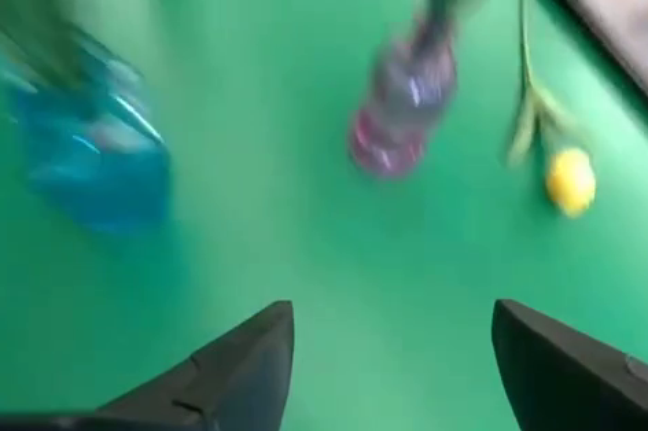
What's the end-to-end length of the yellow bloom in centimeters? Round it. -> 6
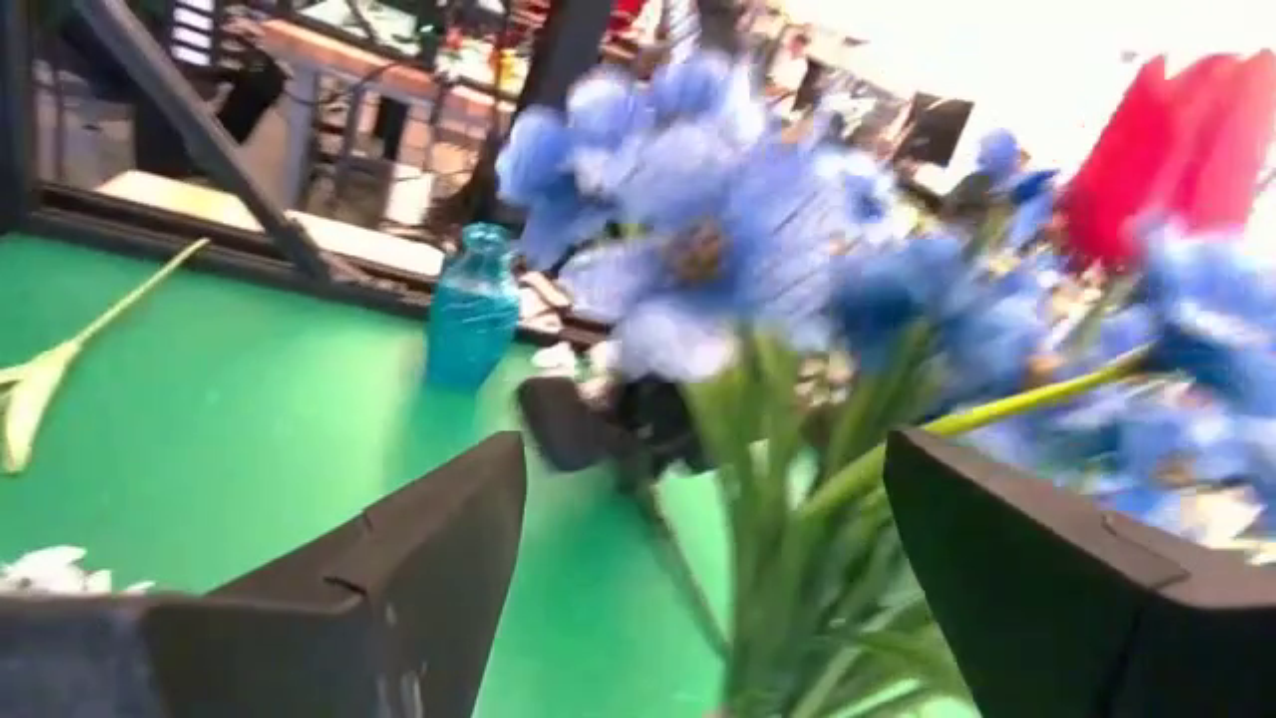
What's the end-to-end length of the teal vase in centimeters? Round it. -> 14
